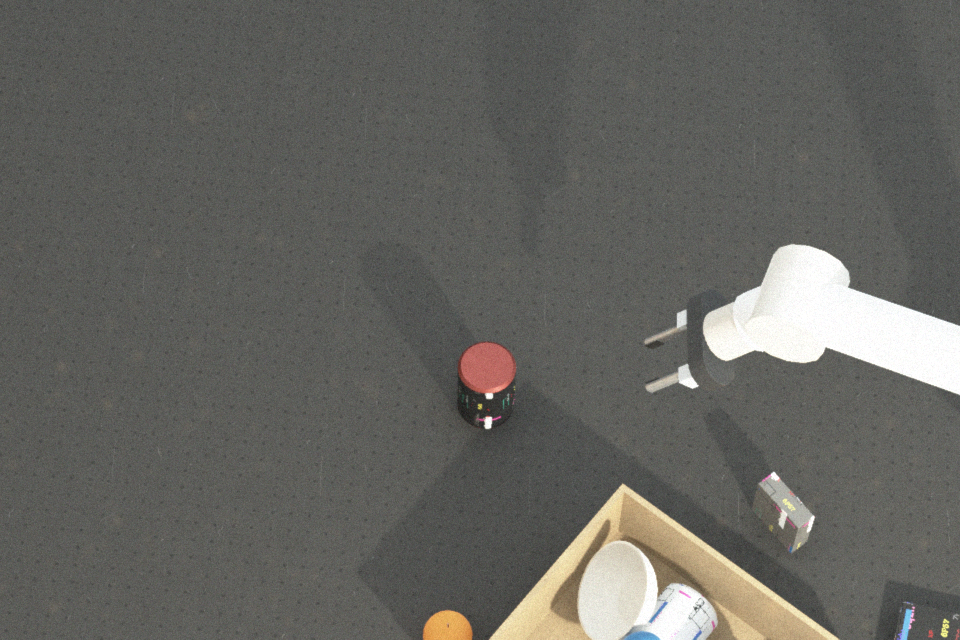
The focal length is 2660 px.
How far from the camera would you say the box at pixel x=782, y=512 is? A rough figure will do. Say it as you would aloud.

three hundred thirty-one centimetres

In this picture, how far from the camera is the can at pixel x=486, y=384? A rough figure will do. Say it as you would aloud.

three hundred thirty-five centimetres

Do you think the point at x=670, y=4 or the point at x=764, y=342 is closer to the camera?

the point at x=764, y=342

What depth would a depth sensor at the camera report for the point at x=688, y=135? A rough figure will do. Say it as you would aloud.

three hundred sixty-six centimetres

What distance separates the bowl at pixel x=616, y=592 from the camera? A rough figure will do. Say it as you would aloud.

three hundred twenty-nine centimetres

